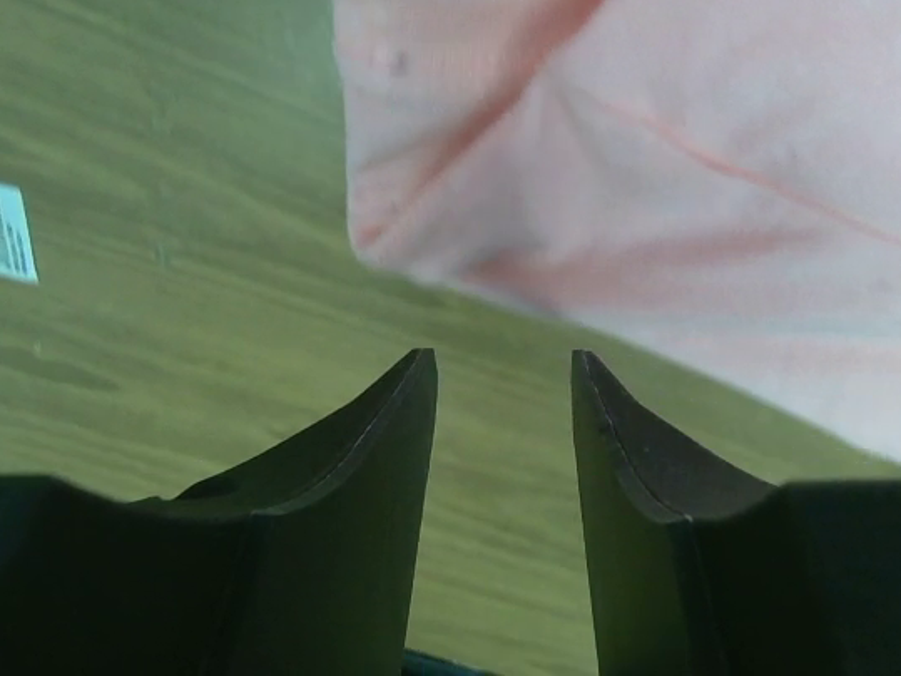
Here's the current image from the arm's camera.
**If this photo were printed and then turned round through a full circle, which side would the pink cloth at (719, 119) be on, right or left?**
Right.

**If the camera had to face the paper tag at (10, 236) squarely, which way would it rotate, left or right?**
Left.

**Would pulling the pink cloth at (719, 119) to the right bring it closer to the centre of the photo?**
No.

